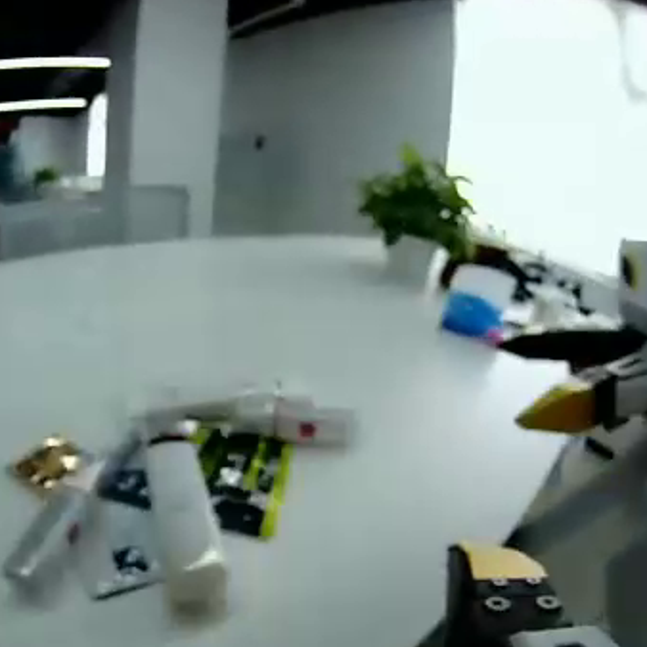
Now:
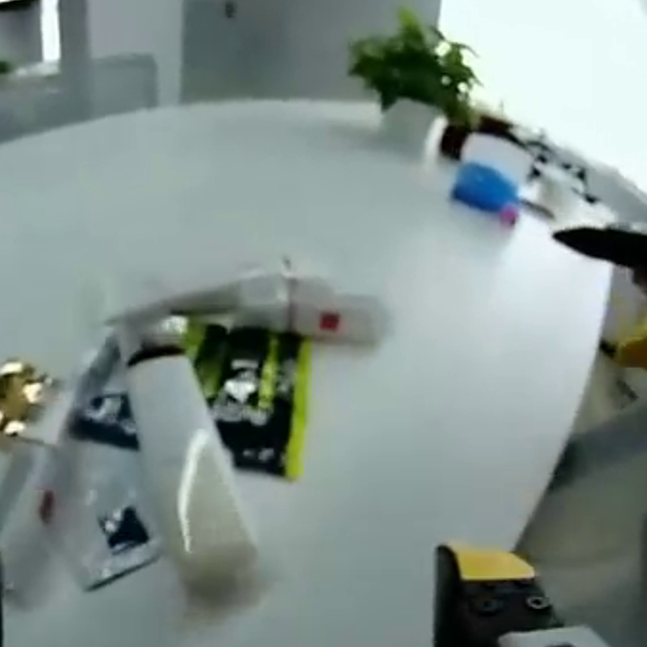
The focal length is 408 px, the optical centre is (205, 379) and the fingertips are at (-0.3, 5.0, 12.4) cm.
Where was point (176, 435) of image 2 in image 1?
[178, 493]
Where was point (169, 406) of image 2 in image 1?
[176, 475]
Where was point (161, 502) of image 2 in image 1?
[162, 536]
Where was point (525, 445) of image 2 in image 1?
[476, 522]
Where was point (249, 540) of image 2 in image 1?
[224, 564]
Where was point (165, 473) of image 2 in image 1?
[166, 518]
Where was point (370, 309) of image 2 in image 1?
[346, 419]
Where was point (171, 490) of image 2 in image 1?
[169, 528]
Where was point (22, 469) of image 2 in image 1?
[56, 510]
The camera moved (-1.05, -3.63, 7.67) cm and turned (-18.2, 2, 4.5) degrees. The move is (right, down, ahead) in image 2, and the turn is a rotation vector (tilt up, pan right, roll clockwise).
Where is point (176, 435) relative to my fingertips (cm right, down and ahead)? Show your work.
In image 1: (178, 493)
Lens distortion: small
With the camera's turn undone = (178, 493) rotated by (18.2, -2, -4.5) degrees = (169, 363)
Parallax in y = 363 - 435 = -72 px
Pixels from centre = 363 - 379 = -16 px
Depth = (focal length · move down - pixels from centre · move ahead) / parallax = (408 · (-3.63) - (-16) · 7.67) / (-72) = (-1481.04 - (-122.72)) / (-72) = -1358.32 / (-72) = 18.9 cm
Right of the camera = (x - centre x) · depth / focal length = (176 - 205) · 18.9 / 408 = -1.3 cm
Down from the camera = (y - centre y) · depth / focal length = (435 - 379) · 18.9 / 408 = 2.6 cm
Offset = (right, down, depth) - fingertips = (-1.3, 2.6, 18.9) - (-0.3, 5.0, 12.4) = (-1.0, -2.4, 6.5) cm
Would closing now pinch that exact spot? no
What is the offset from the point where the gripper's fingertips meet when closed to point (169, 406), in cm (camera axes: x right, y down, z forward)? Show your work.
In image 1: (176, 475)
Lens distortion: small
With the camera's turn undone = (176, 475) rotated by (18.2, -2, -4.5) degrees = (165, 346)
Parallax in y = 346 - 406 = -60 px
Pixels from centre = 346 - 379 = -33 px
Depth = (focal length · move down - pixels from centre · move ahead) / parallax = (408 · (-3.63) - (-33) · 7.67) / (-60) = (-1481.04 - (-253.11)) / (-60) = -1227.93 / (-60) = 20.5 cm
Right of the camera = (x - centre x) · depth / focal length = (169 - 205) · 20.5 / 408 = -1.8 cm
Down from the camera = (y - centre y) · depth / focal length = (406 - 379) · 20.5 / 408 = 1.4 cm
Offset = (right, down, depth) - fingertips = (-1.8, 1.4, 20.5) - (-0.3, 5.0, 12.4) = (-1.5, -3.6, 8.1) cm
Would closing now pinch that exact spot? no
